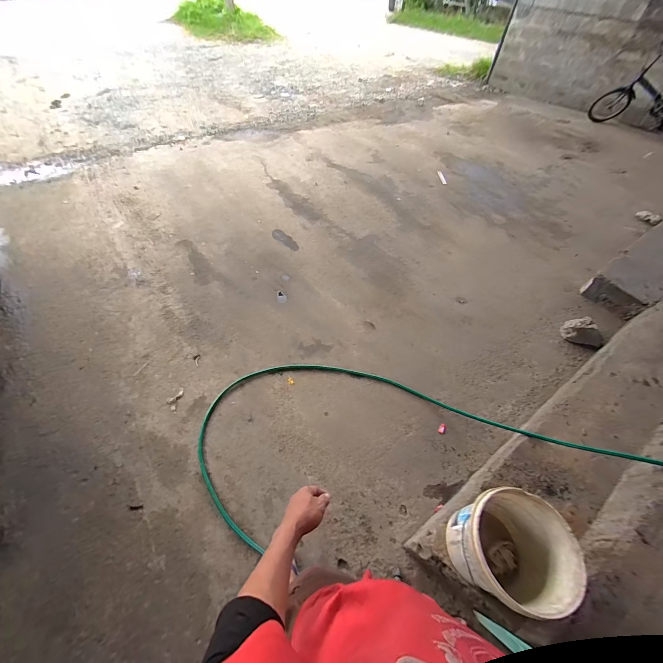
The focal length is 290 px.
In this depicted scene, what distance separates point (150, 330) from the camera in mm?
2020

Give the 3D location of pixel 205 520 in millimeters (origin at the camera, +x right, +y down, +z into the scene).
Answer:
(-575, 861, 1302)

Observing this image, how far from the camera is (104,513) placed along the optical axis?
4.371 feet

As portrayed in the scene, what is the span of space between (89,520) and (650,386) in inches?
117.53

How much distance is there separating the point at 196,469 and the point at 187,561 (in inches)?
14.50

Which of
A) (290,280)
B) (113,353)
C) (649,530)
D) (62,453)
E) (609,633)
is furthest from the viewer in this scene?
(290,280)

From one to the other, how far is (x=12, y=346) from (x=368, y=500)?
8.238 feet

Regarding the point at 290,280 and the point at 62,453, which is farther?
the point at 290,280

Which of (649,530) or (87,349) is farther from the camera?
(87,349)

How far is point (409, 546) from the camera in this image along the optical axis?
1.201 meters

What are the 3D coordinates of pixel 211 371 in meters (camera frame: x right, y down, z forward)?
(-0.756, 0.249, 1.798)

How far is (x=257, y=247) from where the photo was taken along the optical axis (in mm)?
2686

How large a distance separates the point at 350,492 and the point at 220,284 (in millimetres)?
1803

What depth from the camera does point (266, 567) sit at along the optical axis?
0.426 m

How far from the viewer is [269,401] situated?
1674mm

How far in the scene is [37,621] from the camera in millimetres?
1101

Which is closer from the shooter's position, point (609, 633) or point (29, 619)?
point (609, 633)

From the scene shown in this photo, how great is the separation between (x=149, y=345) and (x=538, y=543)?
2259mm

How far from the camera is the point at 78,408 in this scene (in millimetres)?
1619

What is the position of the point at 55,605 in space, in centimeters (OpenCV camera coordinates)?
(-109.7, 108.9, 113.4)

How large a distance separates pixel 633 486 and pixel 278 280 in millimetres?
2321

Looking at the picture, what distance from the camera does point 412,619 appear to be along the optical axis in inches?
10.97

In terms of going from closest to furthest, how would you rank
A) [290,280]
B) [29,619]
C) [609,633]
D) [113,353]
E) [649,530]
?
[609,633], [649,530], [29,619], [113,353], [290,280]
